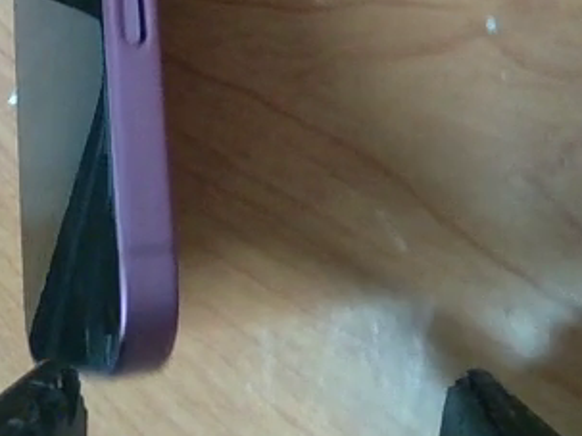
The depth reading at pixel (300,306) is 13.0 centimeters.
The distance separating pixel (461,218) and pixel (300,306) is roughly 3.4 centimeters.
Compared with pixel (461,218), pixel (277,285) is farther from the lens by 2.4 centimeters.
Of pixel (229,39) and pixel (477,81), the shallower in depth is pixel (477,81).
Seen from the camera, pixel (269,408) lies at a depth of 13.6 centimeters.
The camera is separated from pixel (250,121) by 13.4 centimeters.
